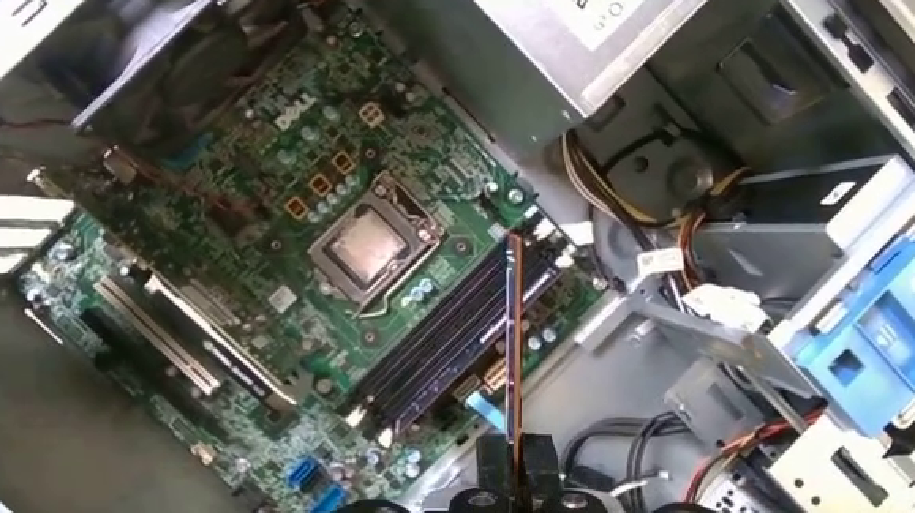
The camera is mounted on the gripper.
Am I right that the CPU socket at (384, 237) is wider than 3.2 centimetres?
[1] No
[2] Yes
2
